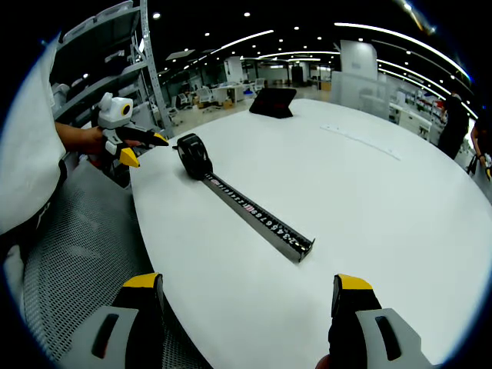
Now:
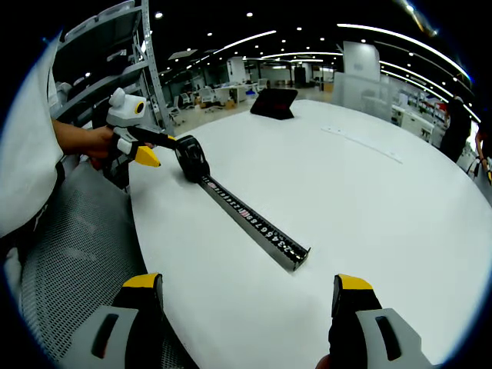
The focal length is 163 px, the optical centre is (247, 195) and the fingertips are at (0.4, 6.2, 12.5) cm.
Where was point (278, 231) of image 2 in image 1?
[283, 224]
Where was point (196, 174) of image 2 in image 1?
[199, 171]
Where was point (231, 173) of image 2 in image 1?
[234, 170]
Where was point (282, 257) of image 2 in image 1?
[288, 249]
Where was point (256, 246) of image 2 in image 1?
[261, 239]
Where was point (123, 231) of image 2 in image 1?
[127, 228]
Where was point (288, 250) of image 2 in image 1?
[293, 242]
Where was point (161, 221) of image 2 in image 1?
[163, 219]
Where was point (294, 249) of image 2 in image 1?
[299, 241]
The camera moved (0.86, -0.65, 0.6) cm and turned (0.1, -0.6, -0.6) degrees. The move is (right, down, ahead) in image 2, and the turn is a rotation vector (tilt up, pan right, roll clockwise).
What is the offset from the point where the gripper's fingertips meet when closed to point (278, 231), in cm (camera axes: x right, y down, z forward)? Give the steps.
In image 1: (283, 224)
Lens distortion: small
With the camera's turn undone = (283, 224) rotated by (-0.1, 0.6, 0.6) degrees = (284, 225)
Disparity in x = 284 - 278 = 6 px, too small to triangulate
Estimated depth ~ 19.3 cm
Right of the camera ~ 3.8 cm
Down from the camera ~ 4.4 cm
From the fingertips = (right, down, depth) - fingertips = (3.8, 4.4, 19.3) - (0.4, 6.2, 12.5) = (3.4, -1.8, 6.8) cm
Would the fingertips close on that exact spot? no
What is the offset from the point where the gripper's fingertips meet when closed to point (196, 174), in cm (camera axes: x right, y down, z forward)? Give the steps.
In image 1: (199, 171)
Lens distortion: small
With the camera's turn undone = (199, 171) rotated by (-0.1, 0.6, 0.6) degrees = (201, 171)
Disparity in x = 201 - 196 = 5 px, too small to triangulate
Estimated depth ~ 31.5 cm
Right of the camera ~ -10.4 cm
Down from the camera ~ -4.2 cm
From the fingertips = (right, down, depth) - fingertips = (-10.4, -4.2, 31.5) - (0.4, 6.2, 12.5) = (-10.8, -10.4, 19.0) cm
Would the fingertips close on that exact spot? no
